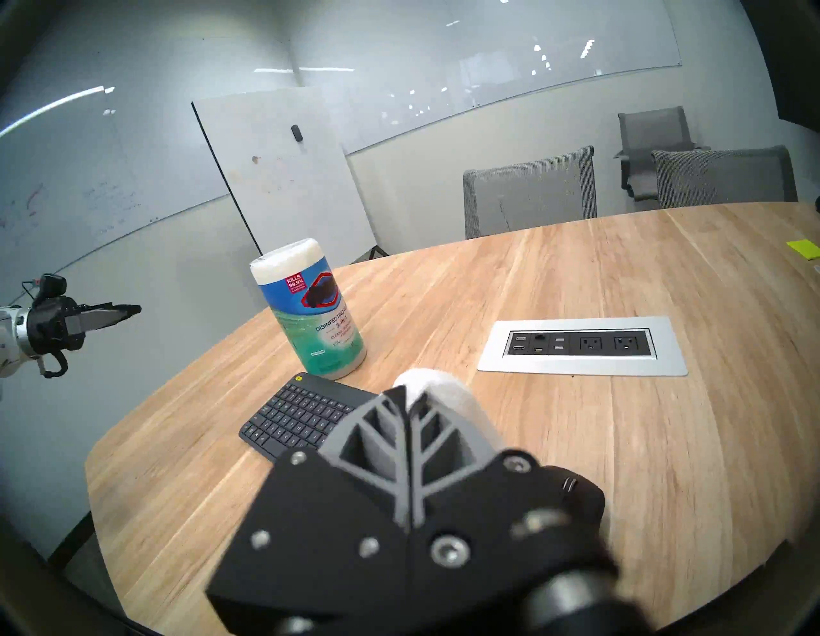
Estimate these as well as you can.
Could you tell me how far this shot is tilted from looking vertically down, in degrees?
around 63 degrees

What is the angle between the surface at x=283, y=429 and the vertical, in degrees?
around 86 degrees

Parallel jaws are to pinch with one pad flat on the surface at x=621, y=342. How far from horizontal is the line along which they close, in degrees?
around 89 degrees

